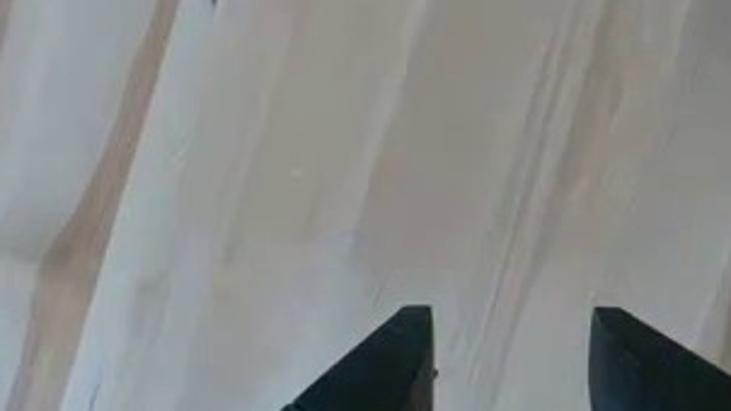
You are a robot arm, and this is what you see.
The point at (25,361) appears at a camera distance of 32 centimeters.
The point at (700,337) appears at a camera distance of 28 centimeters.
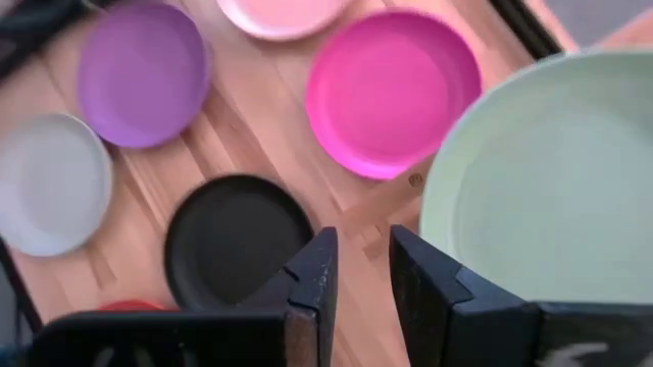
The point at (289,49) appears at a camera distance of 42 centimeters.
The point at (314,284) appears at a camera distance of 7 centimeters.
